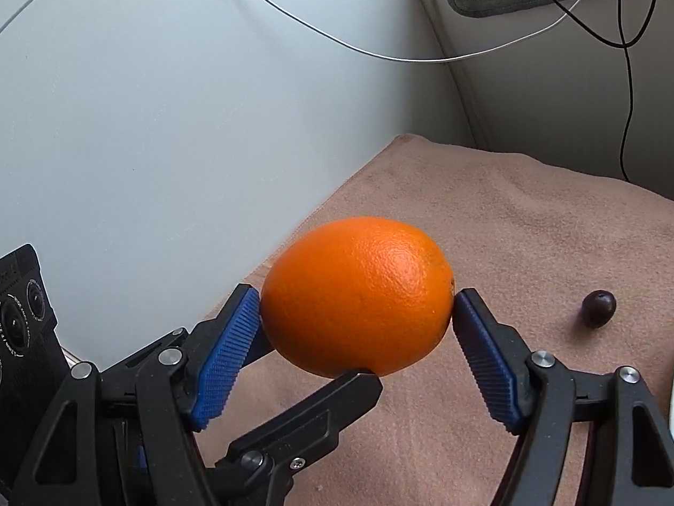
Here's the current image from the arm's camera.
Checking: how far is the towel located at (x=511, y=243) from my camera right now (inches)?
9.2
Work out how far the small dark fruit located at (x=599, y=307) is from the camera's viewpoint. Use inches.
5.7
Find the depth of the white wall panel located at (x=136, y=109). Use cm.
23.7
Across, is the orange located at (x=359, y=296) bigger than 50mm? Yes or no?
Yes.
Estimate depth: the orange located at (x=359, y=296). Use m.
0.097
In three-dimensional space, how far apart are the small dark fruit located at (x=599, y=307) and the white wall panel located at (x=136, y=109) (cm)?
37.6
